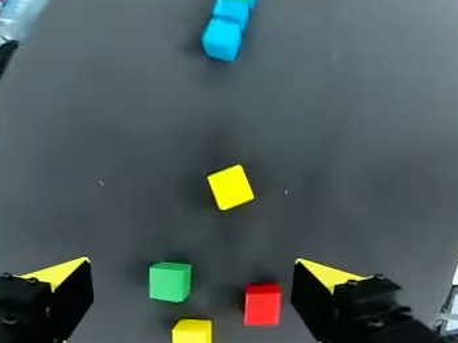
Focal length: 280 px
Input: If I'm looking into the lens and want the green cube at (168, 275) moved next to the red cube at (261, 294), do I move it to my right or left?
Output: left
Input: A person faces the camera. To push the red cube at (261, 294) toward the green cube at (168, 275), which way should they slide it, their left or right?
Output: right
Input: A caption banner slides in from one edge of the photo. From which edge, bottom or top, must it come to cover the yellow cube at (229, 182) before the red cube at (261, 294)?
Output: top
